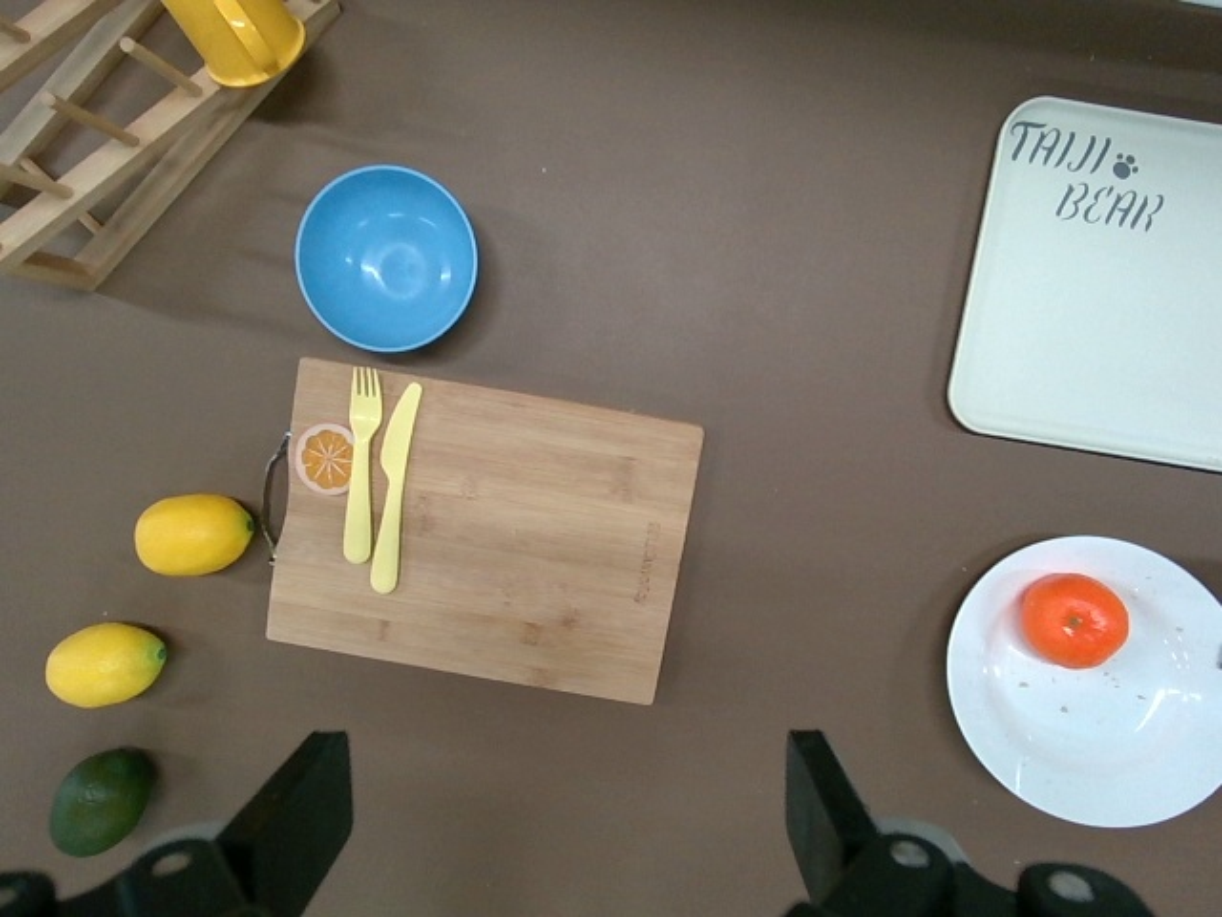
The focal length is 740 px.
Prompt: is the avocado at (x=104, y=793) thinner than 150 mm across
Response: yes

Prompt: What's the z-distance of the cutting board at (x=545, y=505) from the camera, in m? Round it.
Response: 0.60 m

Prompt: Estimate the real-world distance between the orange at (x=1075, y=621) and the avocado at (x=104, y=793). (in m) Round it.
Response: 0.79 m

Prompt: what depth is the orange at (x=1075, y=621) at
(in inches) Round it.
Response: 23 in

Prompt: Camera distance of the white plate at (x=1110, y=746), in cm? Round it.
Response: 63 cm

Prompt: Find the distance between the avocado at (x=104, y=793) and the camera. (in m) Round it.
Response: 0.59 m

